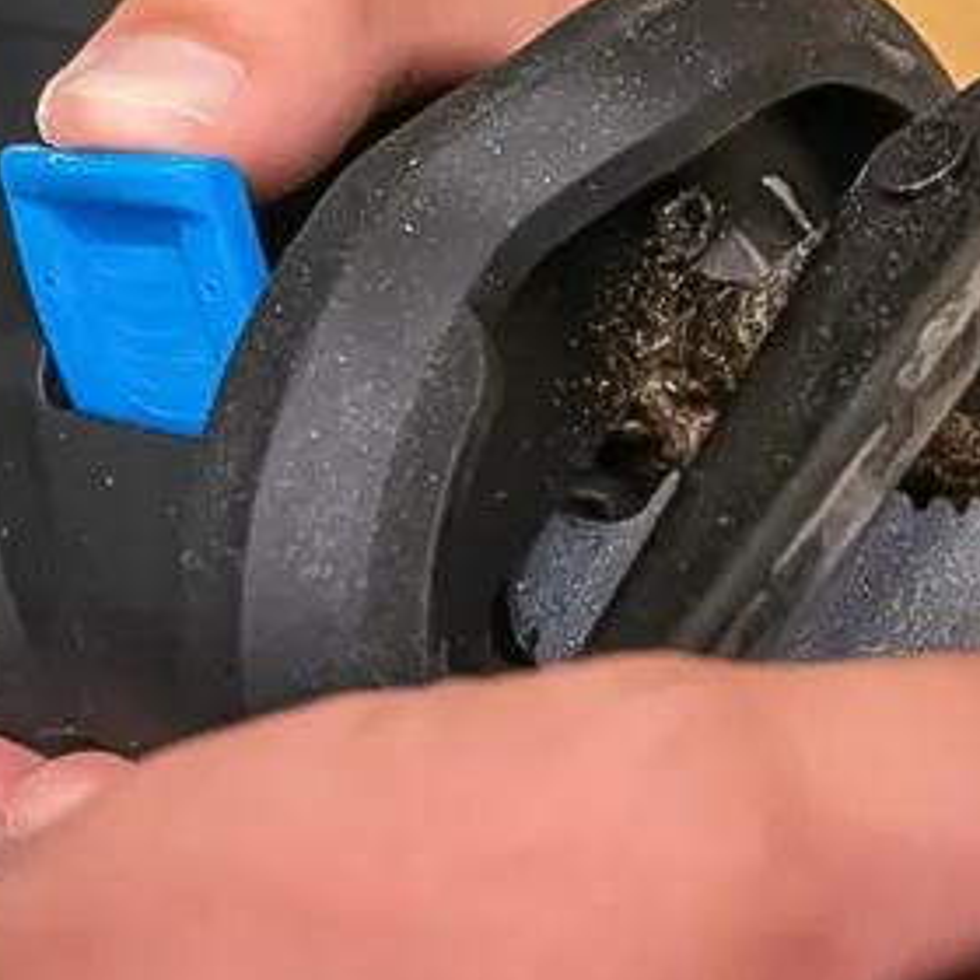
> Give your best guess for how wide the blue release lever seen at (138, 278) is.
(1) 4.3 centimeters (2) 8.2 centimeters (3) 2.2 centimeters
3
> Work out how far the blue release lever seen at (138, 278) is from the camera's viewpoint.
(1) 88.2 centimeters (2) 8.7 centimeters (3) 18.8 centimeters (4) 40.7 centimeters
4
